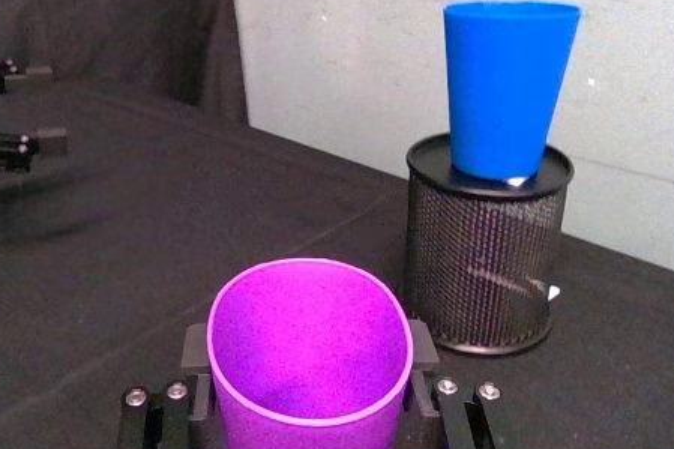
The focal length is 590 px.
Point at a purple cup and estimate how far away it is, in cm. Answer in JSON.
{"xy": [309, 379], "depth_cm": 17.5}
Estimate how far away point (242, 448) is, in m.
0.140
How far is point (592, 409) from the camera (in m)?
0.280
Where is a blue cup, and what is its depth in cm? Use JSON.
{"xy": [509, 90], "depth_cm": 27.2}
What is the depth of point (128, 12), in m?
0.940
